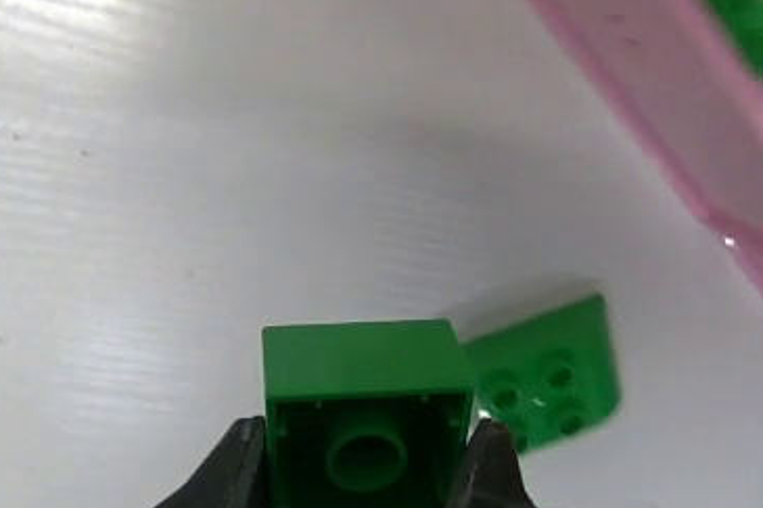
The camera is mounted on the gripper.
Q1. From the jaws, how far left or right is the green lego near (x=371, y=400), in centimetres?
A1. right by 1.1

